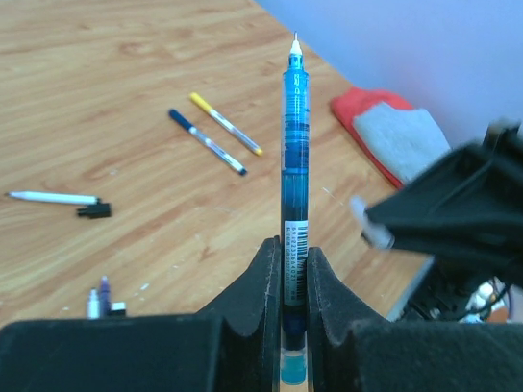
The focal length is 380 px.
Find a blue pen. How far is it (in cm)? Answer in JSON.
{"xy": [294, 154], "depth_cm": 12.4}
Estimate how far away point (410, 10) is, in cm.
70.4
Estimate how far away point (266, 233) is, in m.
0.476
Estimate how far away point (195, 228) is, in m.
0.442
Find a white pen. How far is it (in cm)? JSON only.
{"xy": [85, 200], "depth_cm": 40.1}
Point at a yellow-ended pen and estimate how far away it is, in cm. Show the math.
Location: (193, 96)
Edge pixels: (190, 93), (261, 154)
Span in pixels = sqrt((261 - 190)^2 + (154 - 93)^2) = 94 px
True span ≈ 14.4 cm
Distance from the camera = focal length * true span / span in pixels = 380 * 14.4 / 94 = 58.2 cm
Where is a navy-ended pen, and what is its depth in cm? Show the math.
Location: (174, 115)
Edge pixels: (169, 111), (245, 173)
Span in pixels = sqrt((245 - 169)^2 + (173 - 111)^2) = 98 px
True span ≈ 14.1 cm
Distance from the camera = focal length * true span / span in pixels = 380 * 14.1 / 98 = 54.7 cm
